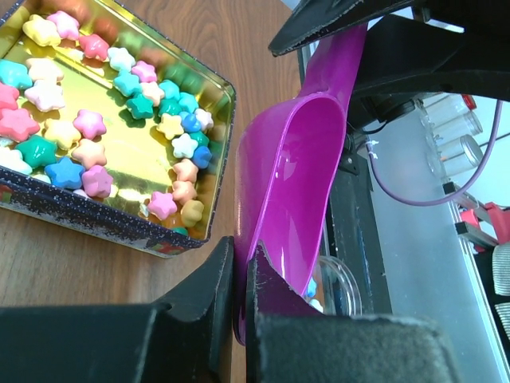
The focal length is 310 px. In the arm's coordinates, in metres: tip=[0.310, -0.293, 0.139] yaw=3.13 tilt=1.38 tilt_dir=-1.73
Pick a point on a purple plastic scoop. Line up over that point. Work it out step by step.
Purple plastic scoop: pixel (289, 151)
Going straight down, the gripper lands at: (145, 288)
Gap right in the picture: about 0.018 m
Gap up in the picture: about 0.054 m
Picture right, in the arm's axes = (cos(yaw), sin(yaw)) = (cos(3.13), sin(3.13)) = (-1.000, 0.012)
Picture up, in the arm's axes = (-sin(yaw), cos(yaw)) = (-0.012, -1.000)
Move = gap right * picture right + gap up * picture up = 0.018 * (-1.000, 0.012) + 0.054 * (-0.012, -1.000) = (-0.019, -0.054) m
New position = tip + move = (0.310, -0.293) + (-0.019, -0.054) = (0.291, -0.347) m
Distance to move = sqrt((-0.019)^2 + (-0.054)^2) = 0.057 m
Lined up before moving (within 0.02 m)? 0.057 >= 0.02, so no
